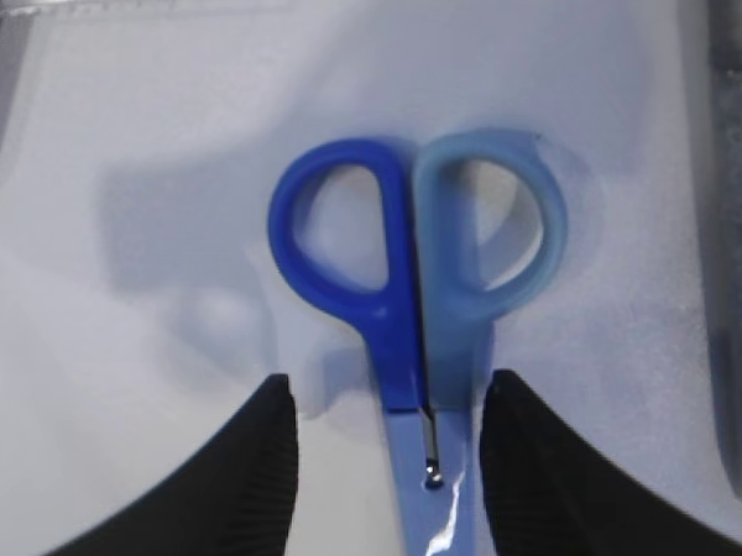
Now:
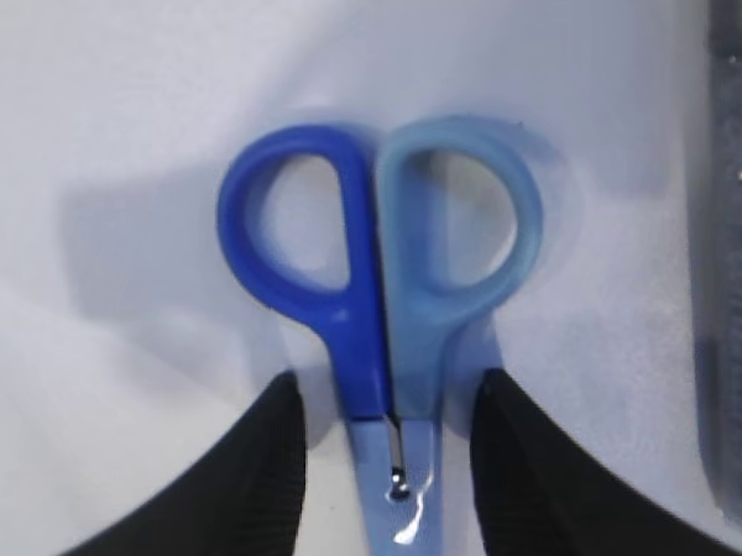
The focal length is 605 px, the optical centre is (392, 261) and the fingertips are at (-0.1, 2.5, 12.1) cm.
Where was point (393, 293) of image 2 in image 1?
[428, 293]
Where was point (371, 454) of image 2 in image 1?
[406, 445]
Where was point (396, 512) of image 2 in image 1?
[431, 500]
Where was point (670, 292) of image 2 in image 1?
[683, 289]
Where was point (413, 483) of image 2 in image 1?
[447, 474]
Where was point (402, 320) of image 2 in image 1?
[435, 318]
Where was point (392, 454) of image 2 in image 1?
[427, 445]
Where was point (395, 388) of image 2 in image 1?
[429, 382]
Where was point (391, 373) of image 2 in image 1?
[425, 368]
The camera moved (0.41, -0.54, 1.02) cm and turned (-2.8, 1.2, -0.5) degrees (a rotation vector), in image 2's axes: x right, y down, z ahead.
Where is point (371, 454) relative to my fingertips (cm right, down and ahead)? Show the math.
Match in image 1: (406, 445)
Lens distortion: small
Without the rotation = (406, 445) rotated by (2.8, -1.2, 0.5) degrees = (392, 413)
Disparity in y = 413 - 454 = -41 px
Pixels from centre = 413 - 261 = 152 px
Depth = (focal length × move down - pixels from centre × move ahead) / disparity = (605 × (-0.54) - 152 × 1.02) / (-41) = (-326.7 - 155.04) / (-41) = -481.74 / (-41) = 11.7 cm
Right of the camera = (x - centre x) × depth / focal length = (371 - 392) × 11.7 / 605 = -0.4 cm
Down from the camera = (y - centre y) × depth / focal length = (454 - 261) × 11.7 / 605 = 3.7 cm
From the fingertips = (right, down, depth) - fingertips = (-0.4, 3.7, 11.7) - (-0.1, 2.5, 12.1) = (-0.3, 1.2, -0.4) cm
Between the fingers? yes
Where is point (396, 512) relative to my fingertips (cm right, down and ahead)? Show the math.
Match in image 1: (431, 500)
Lens distortion: small
Without the rotation = (431, 500) rotated by (2.8, -1.2, 0.5) degrees = (416, 466)
Disparity in y = 466 - 512 = -46 px
Pixels from centre = 466 - 261 = 205 px
Depth = (focal length × move down - pixels from centre × move ahead) / disparity = (605 × (-0.54) - 205 × 1.02) / (-46) = (-326.7 - 209.1) / (-46) = -535.8 / (-46) = 11.6 cm
Right of the camera = (x - centre x) × depth / focal length = (396 - 392) × 11.6 / 605 = 0.1 cm
Down from the camera = (y - centre y) × depth / focal length = (512 - 261) × 11.6 / 605 = 4.8 cm
From the fingertips = (right, down, depth) - fingertips = (0.1, 4.8, 11.6) - (-0.1, 2.5, 12.1) = (0.2, 2.3, -0.5) cm
Between the fingers? no
